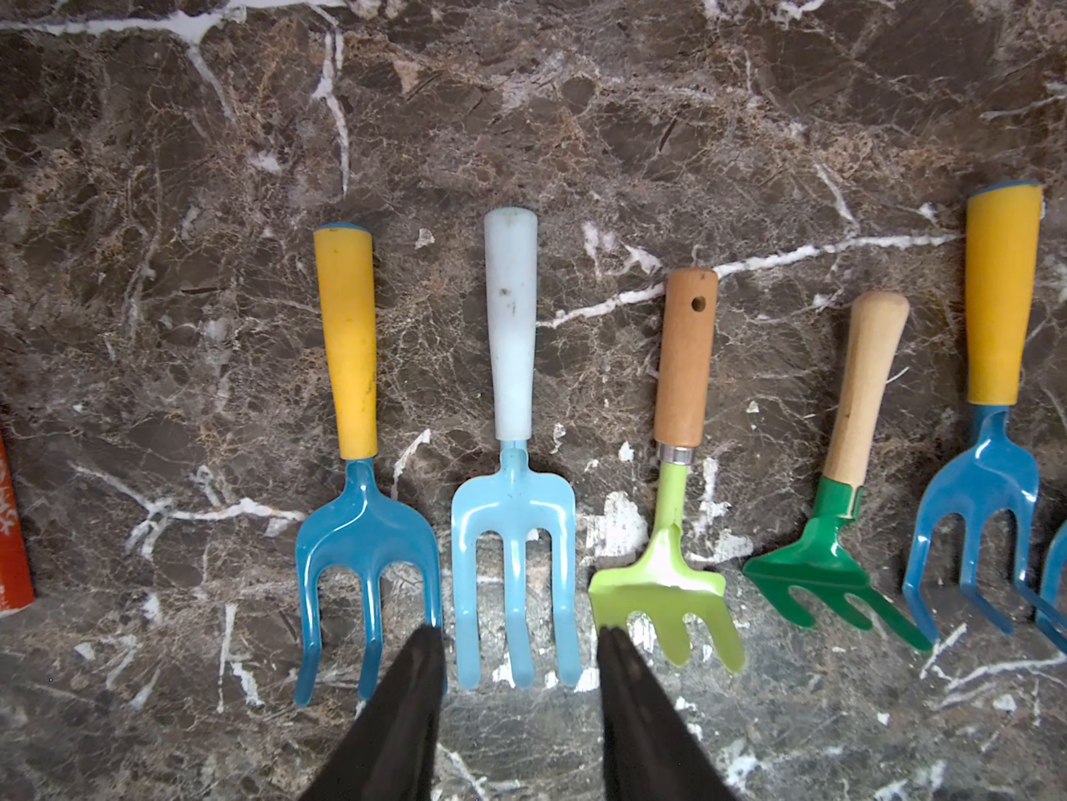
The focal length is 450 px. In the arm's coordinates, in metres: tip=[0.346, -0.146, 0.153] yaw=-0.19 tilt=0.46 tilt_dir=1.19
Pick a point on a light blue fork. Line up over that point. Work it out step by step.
Light blue fork: pixel (513, 502)
Going straight down, the gripper lands at: (494, 499)
Error right in the picture ~ 0.010 m
Error up in the picture ~ -0.002 m
Picture right, in the arm's axes = (cos(yaw), sin(yaw)) = (cos(-0.19), sin(-0.19)) = (0.982, -0.189)
Picture up, in the arm's axes = (-sin(yaw), cos(yaw)) = (0.189, 0.982)
Move = error right * picture right + error up * picture up = 0.010 * (0.982, -0.189) + (-0.002) * (0.189, 0.982) = (0.009, -0.004) m
Target = tip + move = (0.346, -0.146) + (0.009, -0.004) = (0.355, -0.150) m
Length of the move = sqrt(0.009**2 + (-0.004)**2) = 0.010 m
Lined up to begin with (within 0.02 m)? 0.010 < 0.02, so yes
